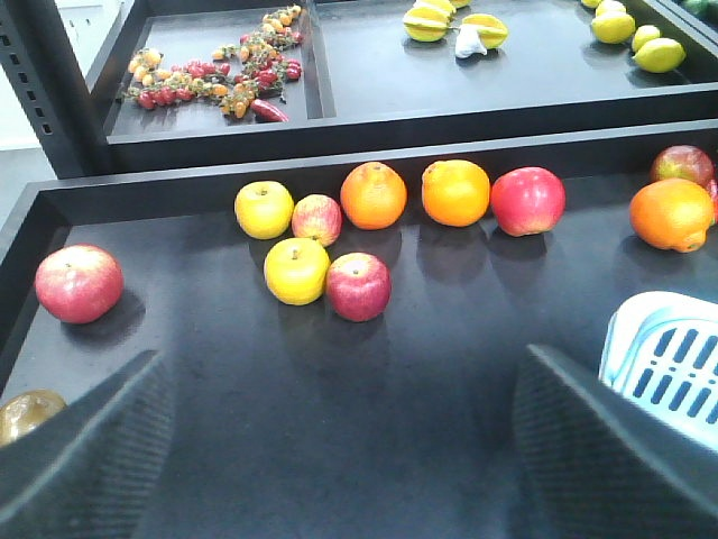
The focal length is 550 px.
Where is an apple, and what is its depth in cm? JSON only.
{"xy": [357, 277], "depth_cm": 62.8}
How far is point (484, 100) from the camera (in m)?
1.028
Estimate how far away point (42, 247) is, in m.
0.755
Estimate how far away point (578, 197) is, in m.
0.820
